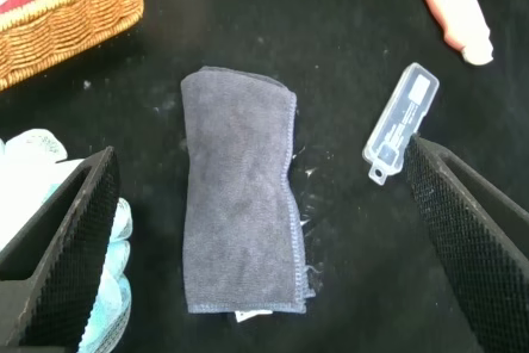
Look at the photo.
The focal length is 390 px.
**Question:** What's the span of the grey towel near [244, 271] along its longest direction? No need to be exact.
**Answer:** I'd guess 17 cm.

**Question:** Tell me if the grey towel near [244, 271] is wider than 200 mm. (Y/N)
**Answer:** N

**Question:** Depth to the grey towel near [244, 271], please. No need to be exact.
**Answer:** I'd say 26 cm.

